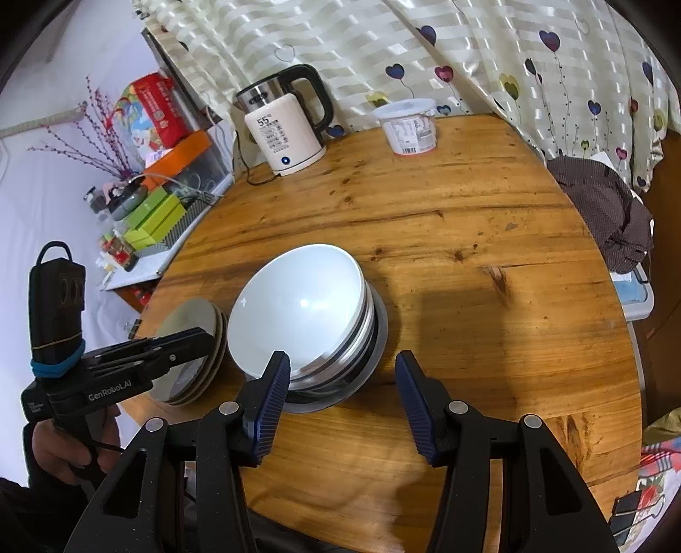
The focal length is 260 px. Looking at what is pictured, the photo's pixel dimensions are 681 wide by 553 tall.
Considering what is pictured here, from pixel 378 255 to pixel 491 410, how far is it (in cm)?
19.7

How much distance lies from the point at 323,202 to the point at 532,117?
59.4 cm

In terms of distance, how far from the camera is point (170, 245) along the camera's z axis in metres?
0.607

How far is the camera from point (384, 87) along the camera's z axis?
20.56 inches

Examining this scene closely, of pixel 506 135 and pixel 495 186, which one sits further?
pixel 506 135

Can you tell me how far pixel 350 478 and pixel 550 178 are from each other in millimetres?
429

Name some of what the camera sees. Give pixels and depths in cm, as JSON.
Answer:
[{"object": "grey dish", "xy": [378, 340], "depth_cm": 17.9}]

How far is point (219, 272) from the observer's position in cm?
40.2

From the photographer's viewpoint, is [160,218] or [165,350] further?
[160,218]

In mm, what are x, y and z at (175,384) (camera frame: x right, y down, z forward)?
(-188, 110, 242)

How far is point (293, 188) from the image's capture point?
0.494 meters

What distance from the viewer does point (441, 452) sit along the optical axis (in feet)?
0.205

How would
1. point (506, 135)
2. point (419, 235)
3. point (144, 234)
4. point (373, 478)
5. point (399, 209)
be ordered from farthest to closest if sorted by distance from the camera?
point (144, 234) → point (506, 135) → point (399, 209) → point (419, 235) → point (373, 478)

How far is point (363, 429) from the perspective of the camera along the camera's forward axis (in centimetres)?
17.9

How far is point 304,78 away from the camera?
429 mm

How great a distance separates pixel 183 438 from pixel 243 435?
0.066 feet

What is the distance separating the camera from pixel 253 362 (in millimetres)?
167

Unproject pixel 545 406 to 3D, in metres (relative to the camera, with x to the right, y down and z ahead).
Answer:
(0.148, 0.085, 0.131)
